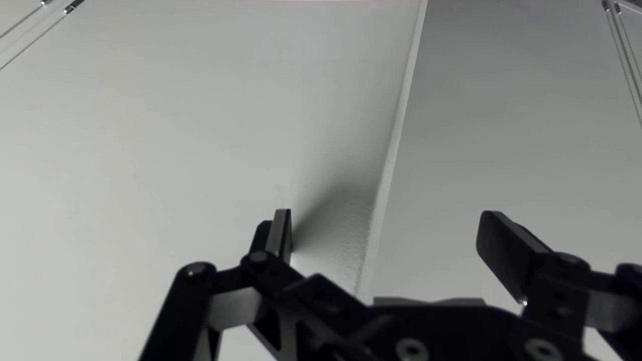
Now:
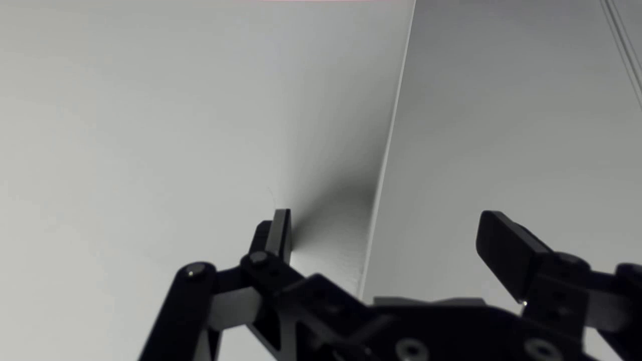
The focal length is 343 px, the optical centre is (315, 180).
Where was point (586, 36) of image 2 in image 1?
[594, 64]
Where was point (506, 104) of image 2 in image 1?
[512, 138]
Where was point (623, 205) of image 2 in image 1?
[620, 233]
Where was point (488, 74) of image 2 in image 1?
[496, 109]
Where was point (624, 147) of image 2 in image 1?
[625, 177]
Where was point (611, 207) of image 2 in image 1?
[608, 236]
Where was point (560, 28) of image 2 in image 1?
[568, 58]
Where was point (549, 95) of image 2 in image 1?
[554, 127]
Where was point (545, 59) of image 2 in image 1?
[552, 91]
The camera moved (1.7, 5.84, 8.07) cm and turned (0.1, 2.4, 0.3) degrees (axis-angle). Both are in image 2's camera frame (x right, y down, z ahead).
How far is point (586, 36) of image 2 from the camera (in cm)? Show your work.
Same point in image 1: (594, 64)
Lens distortion: small
Without the rotation = (594, 64) rotated by (-0.1, -2.4, -0.3) degrees = (570, 67)
Shift in y = 67 - 36 = 31 px
Pixels from centre = 67 - 180 = -113 px
Depth = (focal length · move down - pixels from centre · move ahead) / shift = (343 · 5.84 - (-113) · 8.07) / 31 = (2003.12 - (-911.91)) / 31 = 2915.03 / 31 = 94.0 cm
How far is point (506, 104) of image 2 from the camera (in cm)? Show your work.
Same point in image 1: (512, 138)
Lens distortion: small
Without the rotation = (512, 138) rotated by (-0.1, -2.4, -0.3) degrees = (493, 139)
Shift in y = 139 - 104 = 35 px
Pixels from centre = 139 - 180 = -41 px
Depth = (focal length · move down - pixels from centre · move ahead) / shift = (343 · 5.84 - (-41) · 8.07) / 35 = (2003.12 - (-330.87)) / 35 = 2333.99 / 35 = 66.7 cm
